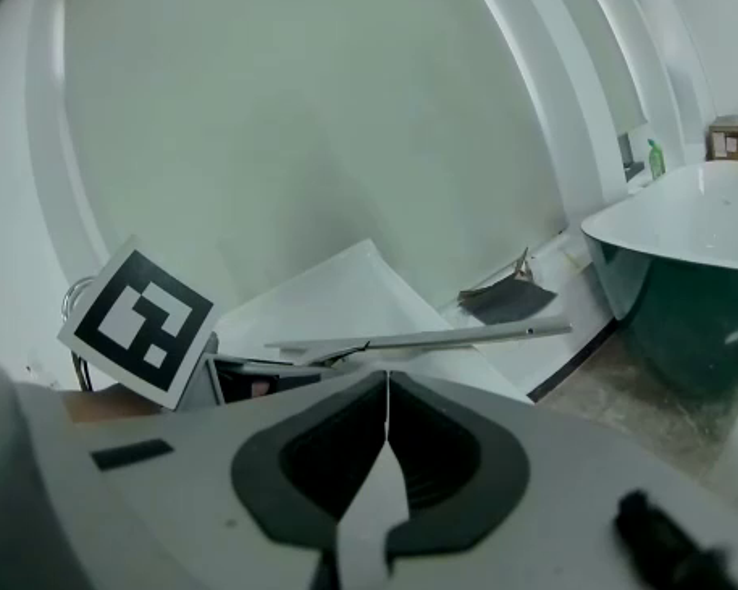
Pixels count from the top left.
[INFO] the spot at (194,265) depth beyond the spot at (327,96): 4.3 inches
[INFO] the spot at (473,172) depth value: 27.1 inches
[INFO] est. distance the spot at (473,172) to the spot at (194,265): 36.6 inches
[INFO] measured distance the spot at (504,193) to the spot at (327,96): 26.3 inches
